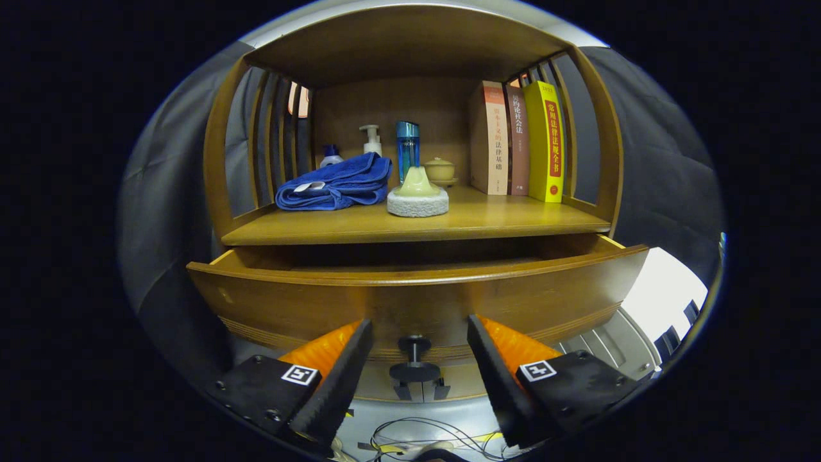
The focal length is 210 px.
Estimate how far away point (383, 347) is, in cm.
15.2
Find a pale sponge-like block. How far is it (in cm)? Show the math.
Pixel: (406, 206)
Edge pixels: (386, 201), (448, 203)
Size in the image = √((448 - 386)² + (203 - 201)²) = 62 px
Real size ≈ 7.5 cm
Depth = focal length × real size / size in the image = 210 × 7.5 / 62 = 25.4 cm
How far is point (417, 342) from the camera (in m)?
0.142
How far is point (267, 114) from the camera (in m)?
0.256
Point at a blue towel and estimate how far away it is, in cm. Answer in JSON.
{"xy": [355, 178], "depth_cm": 30.7}
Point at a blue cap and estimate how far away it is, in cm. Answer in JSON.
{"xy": [406, 127], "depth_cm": 41.5}
